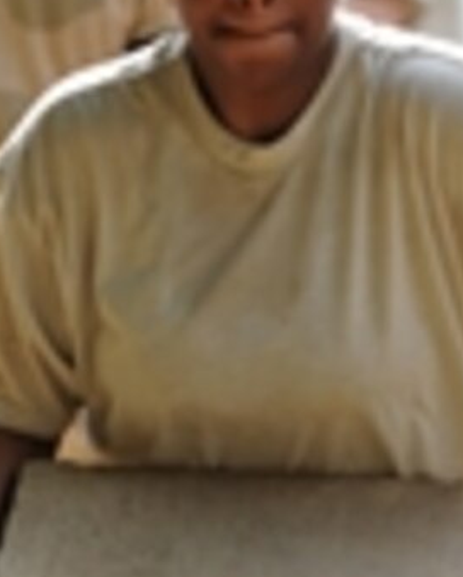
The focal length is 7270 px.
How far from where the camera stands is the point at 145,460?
7743 mm

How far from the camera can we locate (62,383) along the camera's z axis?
7846 millimetres

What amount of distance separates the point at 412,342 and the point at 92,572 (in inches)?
20.0

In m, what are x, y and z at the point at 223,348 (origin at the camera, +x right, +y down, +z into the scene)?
(-0.01, 0.06, 7.50)

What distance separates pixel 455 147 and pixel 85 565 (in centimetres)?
60

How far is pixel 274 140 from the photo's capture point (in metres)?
7.51

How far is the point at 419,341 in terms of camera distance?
754 cm

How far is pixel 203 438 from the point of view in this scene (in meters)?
7.63

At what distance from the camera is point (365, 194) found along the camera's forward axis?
7.49m

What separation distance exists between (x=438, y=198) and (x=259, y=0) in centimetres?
33

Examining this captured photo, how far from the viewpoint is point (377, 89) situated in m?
7.53

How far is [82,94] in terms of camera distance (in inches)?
304

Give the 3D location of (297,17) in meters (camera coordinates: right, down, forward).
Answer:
(0.07, -0.27, 7.36)

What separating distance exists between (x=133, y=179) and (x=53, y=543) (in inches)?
18.7

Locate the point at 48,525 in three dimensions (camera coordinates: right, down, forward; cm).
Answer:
(-19, 24, 737)

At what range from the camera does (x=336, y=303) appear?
7.47 meters

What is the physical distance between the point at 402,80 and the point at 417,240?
0.56ft

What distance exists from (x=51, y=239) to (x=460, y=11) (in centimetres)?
525
